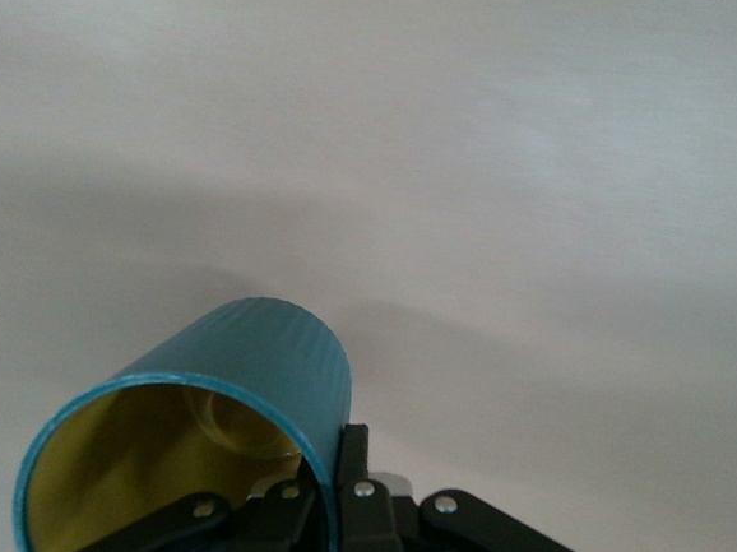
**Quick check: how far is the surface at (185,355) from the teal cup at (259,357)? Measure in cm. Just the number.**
1.9

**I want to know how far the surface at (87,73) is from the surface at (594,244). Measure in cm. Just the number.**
30.1

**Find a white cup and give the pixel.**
Not in this picture

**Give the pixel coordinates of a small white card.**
Not found

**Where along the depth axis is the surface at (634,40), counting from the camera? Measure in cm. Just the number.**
25.5

